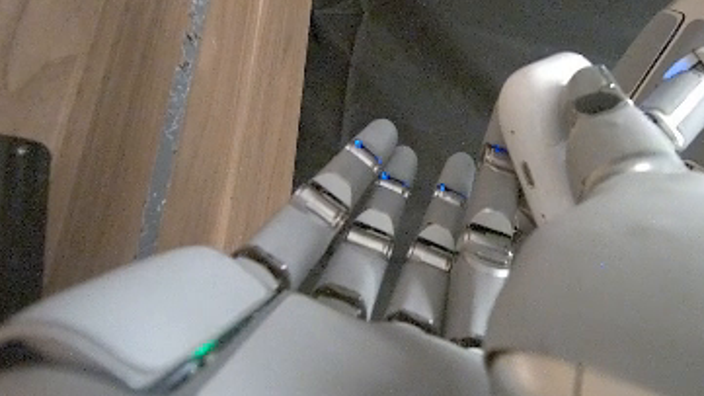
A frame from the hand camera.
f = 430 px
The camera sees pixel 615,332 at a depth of 4.7 centimeters.
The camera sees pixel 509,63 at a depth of 67.9 centimeters.
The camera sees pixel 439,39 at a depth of 70.2 centimeters.
